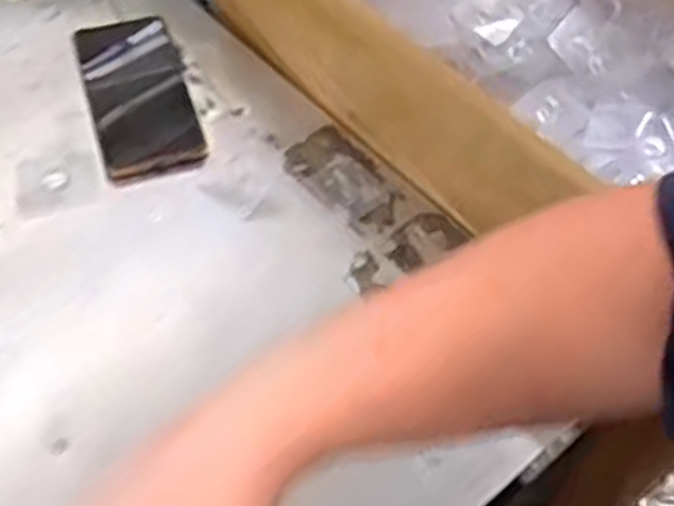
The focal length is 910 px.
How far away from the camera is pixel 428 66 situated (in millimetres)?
603

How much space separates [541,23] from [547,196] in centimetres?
26.5

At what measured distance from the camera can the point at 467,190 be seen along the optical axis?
2.066 ft

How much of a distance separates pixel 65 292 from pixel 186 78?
8.22 inches

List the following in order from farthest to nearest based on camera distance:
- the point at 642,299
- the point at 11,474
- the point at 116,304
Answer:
the point at 116,304 > the point at 11,474 > the point at 642,299

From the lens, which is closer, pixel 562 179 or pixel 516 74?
pixel 562 179

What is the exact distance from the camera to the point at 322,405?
1.151 ft

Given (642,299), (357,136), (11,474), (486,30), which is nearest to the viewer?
(642,299)

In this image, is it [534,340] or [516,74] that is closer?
[534,340]

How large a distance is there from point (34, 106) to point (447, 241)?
336 mm

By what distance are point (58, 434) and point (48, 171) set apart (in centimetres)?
20.5

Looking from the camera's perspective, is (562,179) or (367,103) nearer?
(562,179)

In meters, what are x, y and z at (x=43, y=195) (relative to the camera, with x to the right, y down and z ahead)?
(-0.209, -0.042, 0.670)

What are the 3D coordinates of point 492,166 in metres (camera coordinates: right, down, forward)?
(0.104, -0.057, 0.598)

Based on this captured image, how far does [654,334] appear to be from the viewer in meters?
0.315

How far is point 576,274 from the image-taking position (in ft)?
1.111

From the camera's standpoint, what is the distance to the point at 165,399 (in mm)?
574

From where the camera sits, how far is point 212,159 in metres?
0.693

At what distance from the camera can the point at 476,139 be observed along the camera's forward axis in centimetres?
59.7

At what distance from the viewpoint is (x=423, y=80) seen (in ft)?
2.009

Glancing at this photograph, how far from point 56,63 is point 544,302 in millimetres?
528

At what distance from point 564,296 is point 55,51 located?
54.5 centimetres

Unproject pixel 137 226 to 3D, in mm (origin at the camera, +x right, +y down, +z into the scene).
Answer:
(-140, -19, 659)
